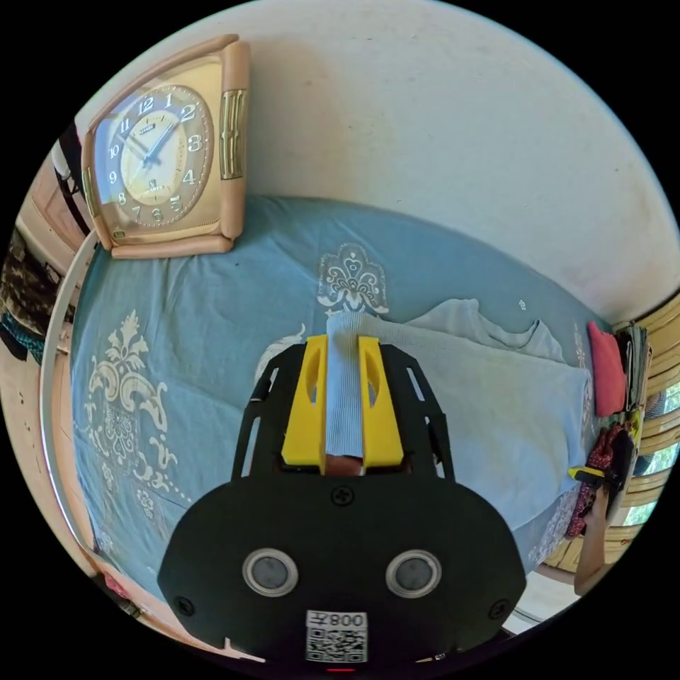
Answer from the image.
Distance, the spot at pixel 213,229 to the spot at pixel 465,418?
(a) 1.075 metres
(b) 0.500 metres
(b) 0.500 metres
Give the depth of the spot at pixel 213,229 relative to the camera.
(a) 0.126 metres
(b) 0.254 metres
(b) 0.254 metres
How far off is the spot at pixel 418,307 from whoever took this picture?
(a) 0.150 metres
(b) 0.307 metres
(b) 0.307 metres
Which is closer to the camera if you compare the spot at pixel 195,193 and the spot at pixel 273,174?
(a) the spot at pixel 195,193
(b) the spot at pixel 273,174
(a) the spot at pixel 195,193
